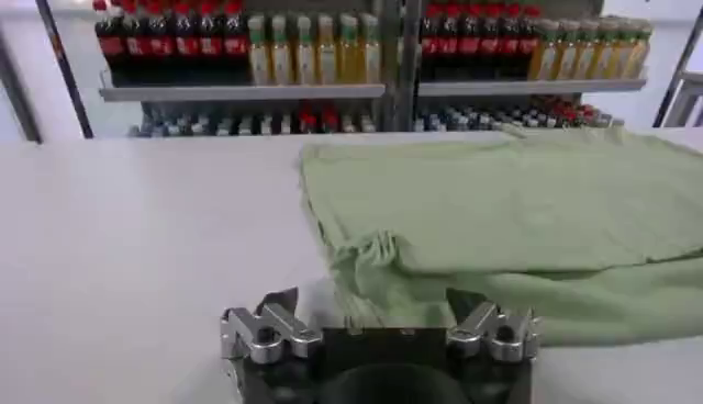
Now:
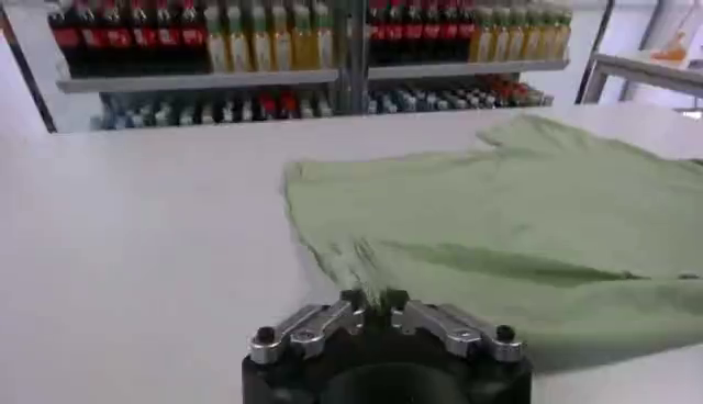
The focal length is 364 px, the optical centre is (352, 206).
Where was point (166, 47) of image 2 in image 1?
[207, 56]
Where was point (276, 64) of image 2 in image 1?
[319, 76]
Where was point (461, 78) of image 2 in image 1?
[518, 98]
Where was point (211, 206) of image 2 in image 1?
[230, 238]
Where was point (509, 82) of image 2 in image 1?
[572, 104]
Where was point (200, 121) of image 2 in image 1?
[237, 133]
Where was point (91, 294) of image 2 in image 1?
[31, 374]
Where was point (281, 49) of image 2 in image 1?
[326, 61]
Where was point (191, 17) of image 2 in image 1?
[235, 26]
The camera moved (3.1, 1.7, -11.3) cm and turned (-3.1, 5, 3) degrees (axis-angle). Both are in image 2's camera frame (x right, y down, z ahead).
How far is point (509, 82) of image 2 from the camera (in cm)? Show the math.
In image 1: (572, 104)
Lens distortion: small
Corrected for the turn = (572, 104) rotated by (3.1, -5, -3) degrees = (528, 77)
Disparity in x = 528 − 509 = 19 px
Pixels from centre = 528 − 352 = 176 px
Depth = (focal length × move right − pixels from centre × move ahead) ÷ disparity = (364 × 3.1 − 176 × (-11.3)) ÷ 19 = (1128.4 − (-1988.8)) ÷ 19 = 3117.2 ÷ 19 = 164.1 cm
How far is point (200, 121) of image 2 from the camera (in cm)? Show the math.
In image 1: (237, 133)
Lens distortion: small
Corrected for the turn = (237, 133) rotated by (3.1, -5, -3) degrees = (195, 117)
Disparity in x = 195 − 200 = -5 px, too small to triangulate
Estimated depth ≈ 132.4 cm
